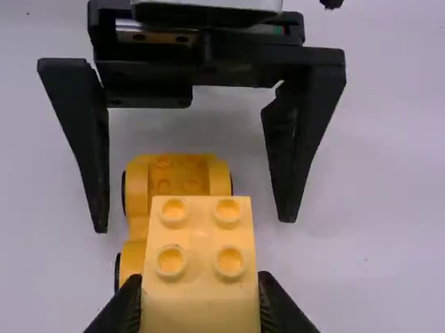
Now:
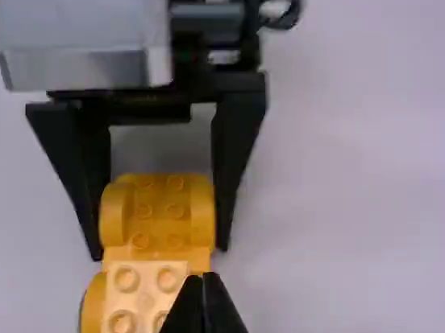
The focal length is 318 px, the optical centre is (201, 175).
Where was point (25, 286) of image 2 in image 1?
[44, 265]
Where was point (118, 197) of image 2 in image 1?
[142, 176]
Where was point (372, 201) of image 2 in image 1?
[363, 188]
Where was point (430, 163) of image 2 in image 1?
[411, 156]
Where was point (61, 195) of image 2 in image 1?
[75, 179]
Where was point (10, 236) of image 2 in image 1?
[26, 217]
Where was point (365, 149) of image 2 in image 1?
[355, 143]
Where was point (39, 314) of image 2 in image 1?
[61, 290]
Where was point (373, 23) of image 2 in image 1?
[355, 35]
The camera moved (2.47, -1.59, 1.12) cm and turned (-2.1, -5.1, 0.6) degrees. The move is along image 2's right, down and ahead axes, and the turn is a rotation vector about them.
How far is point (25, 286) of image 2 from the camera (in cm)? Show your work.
In image 1: (44, 265)
Lens distortion: small
With the camera's turn undone = (44, 265) rotated by (2.1, 5.1, -0.6) degrees = (80, 251)
Parallax in x = 80 - 25 = 55 px
Pixels from centre = 80 - 201 = -121 px
Depth = (focal length * move right - pixels from centre * move ahead) / parallax = (318 * 2.47 - (-121) * 1.12) / 55 = (785.46 - (-135.52)) / 55 = 920.98 / 55 = 16.7 cm
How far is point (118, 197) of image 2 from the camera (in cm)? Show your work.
In image 1: (142, 176)
Lens distortion: small
With the camera's turn undone = (142, 176) rotated by (2.1, 5.1, -0.6) degrees = (171, 165)
Parallax in x = 171 - 118 = 53 px
Pixels from centre = 171 - 201 = -30 px
Depth = (focal length * move right - pixels from centre * move ahead) / parallax = (318 * 2.47 - (-30) * 1.12) / 53 = (785.46 - (-33.6)) / 53 = 819.06 / 53 = 15.5 cm
